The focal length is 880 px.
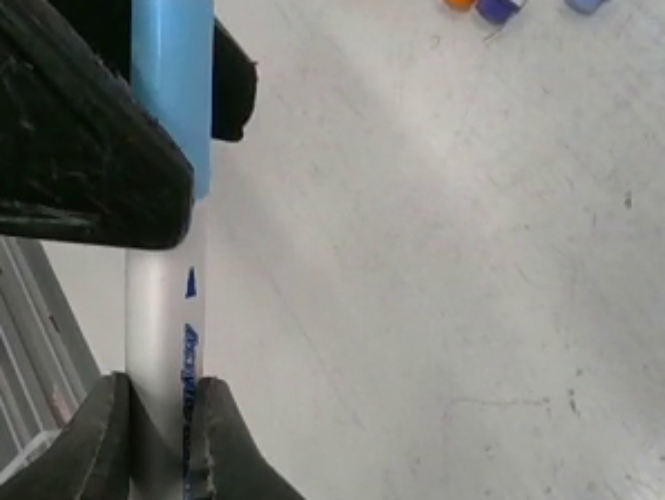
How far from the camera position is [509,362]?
267 millimetres

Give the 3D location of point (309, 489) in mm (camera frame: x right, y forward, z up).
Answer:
(-8, 299, -83)

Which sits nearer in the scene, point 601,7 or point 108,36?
point 108,36

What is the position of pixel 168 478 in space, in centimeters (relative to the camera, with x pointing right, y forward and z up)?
(-2.8, 14.4, -3.9)

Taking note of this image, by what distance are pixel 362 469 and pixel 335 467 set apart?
0.034ft

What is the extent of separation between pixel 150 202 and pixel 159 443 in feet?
0.150

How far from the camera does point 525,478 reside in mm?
260

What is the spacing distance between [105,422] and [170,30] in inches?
2.29

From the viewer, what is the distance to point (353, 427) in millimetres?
292

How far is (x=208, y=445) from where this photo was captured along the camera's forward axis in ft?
0.355

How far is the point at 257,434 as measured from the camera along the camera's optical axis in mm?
314

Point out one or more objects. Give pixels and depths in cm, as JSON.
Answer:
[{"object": "blue cap", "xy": [175, 77], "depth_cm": 13.2}, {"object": "pen", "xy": [155, 322], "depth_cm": 13.9}]

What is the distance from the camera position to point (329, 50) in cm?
31.6

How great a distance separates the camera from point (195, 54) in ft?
0.433

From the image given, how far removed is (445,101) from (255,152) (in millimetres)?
76

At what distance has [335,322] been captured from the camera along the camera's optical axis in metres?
0.301

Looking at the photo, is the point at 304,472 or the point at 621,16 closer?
the point at 621,16

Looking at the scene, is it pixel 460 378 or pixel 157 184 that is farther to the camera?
pixel 460 378
